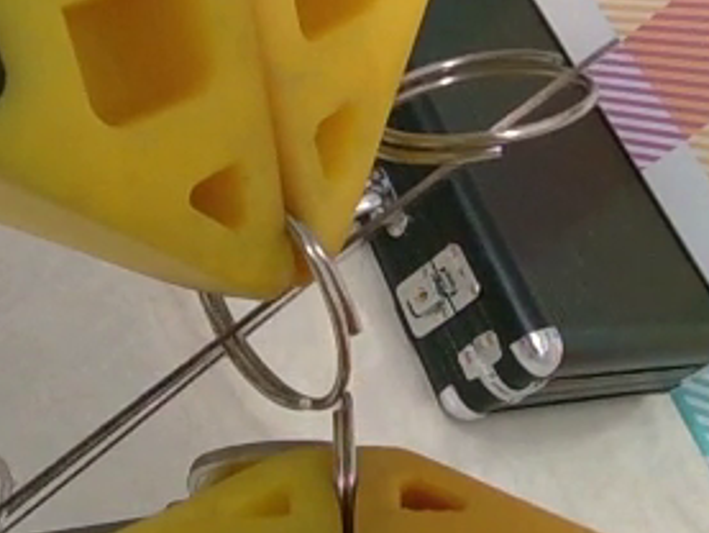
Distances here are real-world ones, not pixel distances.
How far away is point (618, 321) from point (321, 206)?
40.8 cm

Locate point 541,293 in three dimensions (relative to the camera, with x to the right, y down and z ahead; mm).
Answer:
(81, 11, 443)

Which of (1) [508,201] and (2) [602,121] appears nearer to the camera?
(1) [508,201]

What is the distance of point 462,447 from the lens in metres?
0.459

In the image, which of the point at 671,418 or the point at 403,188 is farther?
the point at 671,418

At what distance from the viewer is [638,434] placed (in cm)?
57.0

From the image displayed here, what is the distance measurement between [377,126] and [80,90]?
0.033 m

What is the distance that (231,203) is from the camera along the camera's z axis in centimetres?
8.2

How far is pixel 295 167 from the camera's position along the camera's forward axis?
85 mm

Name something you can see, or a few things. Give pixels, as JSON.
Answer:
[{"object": "thin silver keyring", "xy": [282, 339]}]

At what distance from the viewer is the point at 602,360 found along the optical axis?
0.462 m

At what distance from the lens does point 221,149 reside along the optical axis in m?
0.078

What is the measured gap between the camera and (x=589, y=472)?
51.5 centimetres

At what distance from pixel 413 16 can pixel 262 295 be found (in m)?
0.029

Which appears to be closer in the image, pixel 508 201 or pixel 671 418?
pixel 508 201

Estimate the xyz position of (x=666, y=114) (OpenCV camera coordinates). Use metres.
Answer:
(0.209, -0.103, 0.672)

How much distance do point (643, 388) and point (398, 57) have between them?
1.601ft

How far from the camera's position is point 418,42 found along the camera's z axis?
50.4 cm
